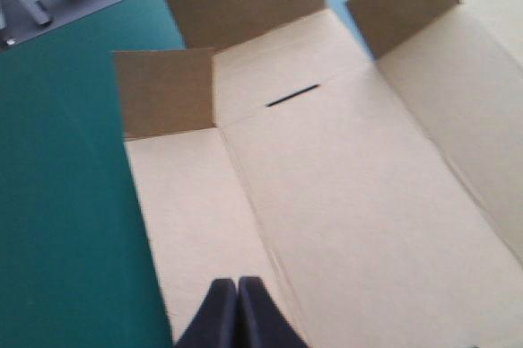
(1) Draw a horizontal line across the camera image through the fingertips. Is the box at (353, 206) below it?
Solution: No.
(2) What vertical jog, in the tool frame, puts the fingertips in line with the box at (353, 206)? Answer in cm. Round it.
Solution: The gripper should go 8cm down.
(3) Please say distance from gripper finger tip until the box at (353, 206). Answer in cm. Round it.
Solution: I'd put it at 29cm.
